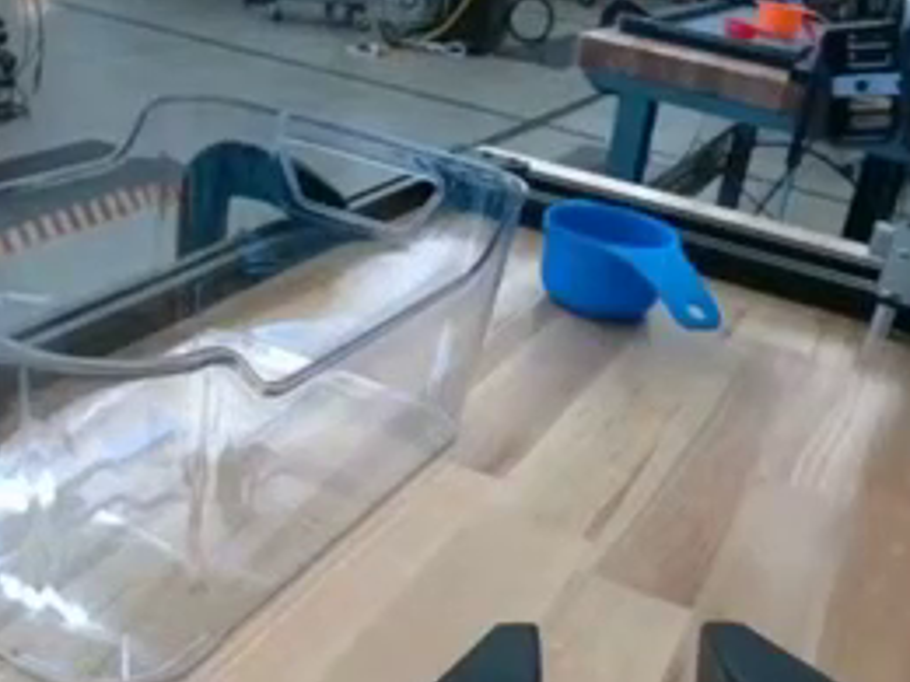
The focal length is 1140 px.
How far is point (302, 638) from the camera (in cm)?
35.0
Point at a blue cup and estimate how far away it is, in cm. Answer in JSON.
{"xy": [617, 267], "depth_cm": 61.1}
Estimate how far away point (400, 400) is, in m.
0.451
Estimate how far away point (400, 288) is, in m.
0.625
